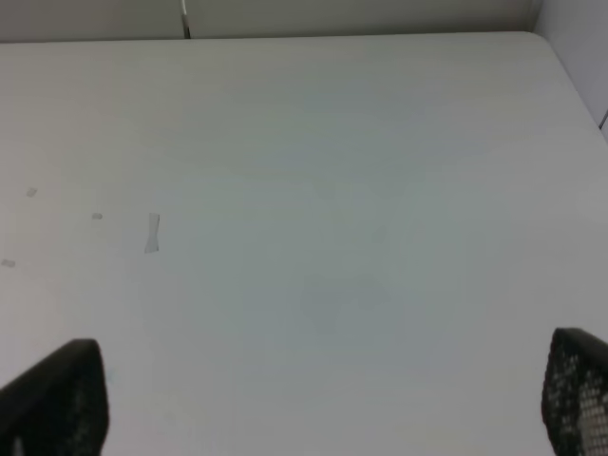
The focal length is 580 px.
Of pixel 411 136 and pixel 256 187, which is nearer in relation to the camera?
pixel 256 187

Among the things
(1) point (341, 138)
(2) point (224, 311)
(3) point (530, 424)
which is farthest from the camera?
(1) point (341, 138)

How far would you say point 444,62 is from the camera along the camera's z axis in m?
0.63

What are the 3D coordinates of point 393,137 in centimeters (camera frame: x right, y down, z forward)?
(8.4, -8.8, 55.3)

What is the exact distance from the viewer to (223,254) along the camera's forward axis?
1.496 ft

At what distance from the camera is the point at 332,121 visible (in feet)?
1.86

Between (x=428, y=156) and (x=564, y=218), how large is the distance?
0.13m

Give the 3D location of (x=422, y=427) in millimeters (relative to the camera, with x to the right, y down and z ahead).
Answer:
(74, 125, 370)

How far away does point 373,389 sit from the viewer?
1.268 ft

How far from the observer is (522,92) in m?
0.60

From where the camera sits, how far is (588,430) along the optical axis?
0.10 metres

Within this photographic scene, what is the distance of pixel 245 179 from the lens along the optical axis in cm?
51.2

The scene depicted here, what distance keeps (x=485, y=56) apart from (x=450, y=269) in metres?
0.30

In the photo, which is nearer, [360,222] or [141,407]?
[141,407]

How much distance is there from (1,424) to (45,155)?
49.2 cm

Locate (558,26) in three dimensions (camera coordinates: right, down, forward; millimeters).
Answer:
(275, -222, 637)

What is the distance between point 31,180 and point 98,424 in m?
0.45

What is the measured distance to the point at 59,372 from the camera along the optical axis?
0.09 m

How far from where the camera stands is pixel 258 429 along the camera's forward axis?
14.54 inches

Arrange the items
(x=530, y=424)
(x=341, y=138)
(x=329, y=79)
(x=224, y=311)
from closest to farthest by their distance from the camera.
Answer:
(x=530, y=424) → (x=224, y=311) → (x=341, y=138) → (x=329, y=79)

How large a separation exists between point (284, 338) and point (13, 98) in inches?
14.98

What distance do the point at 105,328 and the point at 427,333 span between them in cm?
22.7

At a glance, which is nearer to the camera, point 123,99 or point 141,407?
point 141,407
